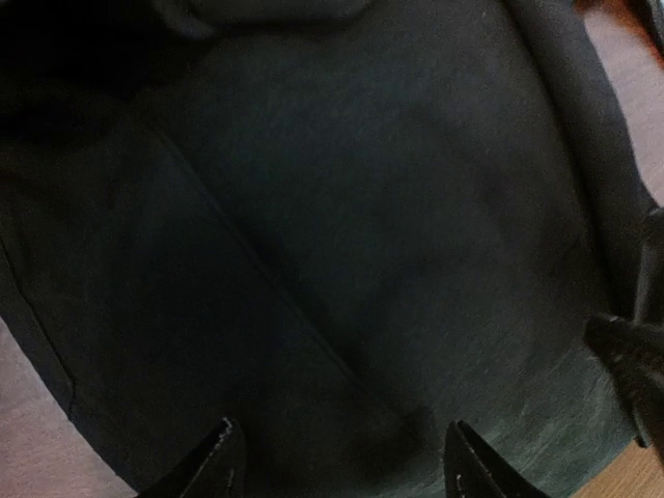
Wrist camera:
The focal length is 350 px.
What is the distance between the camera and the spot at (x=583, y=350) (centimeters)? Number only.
12.5

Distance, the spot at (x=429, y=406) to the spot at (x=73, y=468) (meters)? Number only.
0.129

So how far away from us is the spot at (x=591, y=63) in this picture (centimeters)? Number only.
11.8

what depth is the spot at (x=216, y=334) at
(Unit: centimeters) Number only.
9.2

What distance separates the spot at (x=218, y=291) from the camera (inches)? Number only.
3.6

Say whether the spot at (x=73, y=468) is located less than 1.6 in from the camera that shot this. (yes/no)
no

